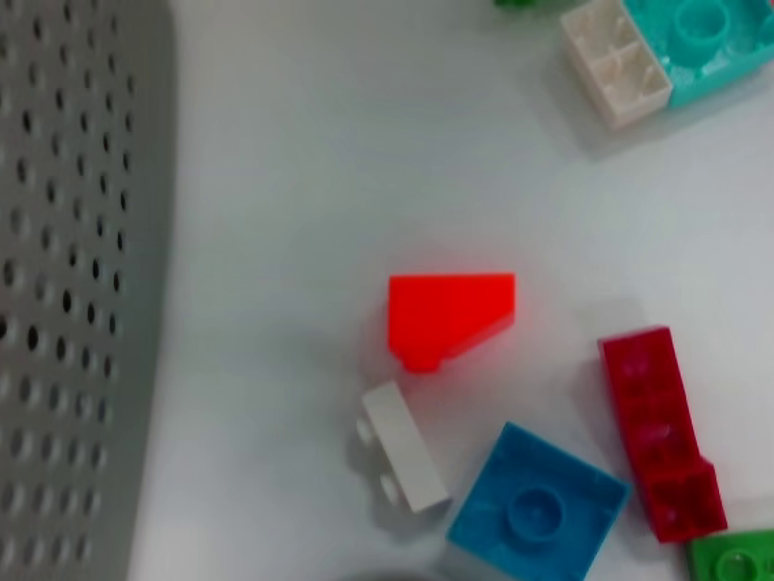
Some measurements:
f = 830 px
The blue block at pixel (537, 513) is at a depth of 195 millimetres.
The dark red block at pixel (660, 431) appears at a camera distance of 193 millimetres.
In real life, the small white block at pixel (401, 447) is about 31 millimetres long.
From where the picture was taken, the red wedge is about 202 millimetres away.
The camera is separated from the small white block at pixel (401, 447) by 199 millimetres.
